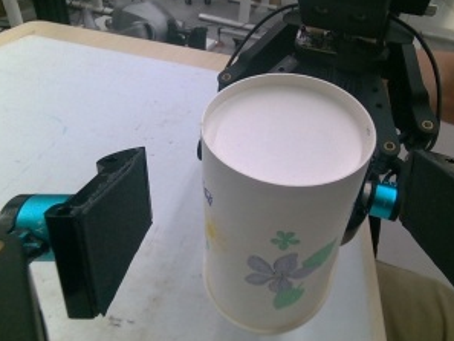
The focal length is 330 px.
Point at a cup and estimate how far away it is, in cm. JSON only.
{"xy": [282, 210], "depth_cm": 9.7}
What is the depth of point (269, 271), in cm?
11.5
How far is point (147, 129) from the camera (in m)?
0.37
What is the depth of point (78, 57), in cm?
47.9
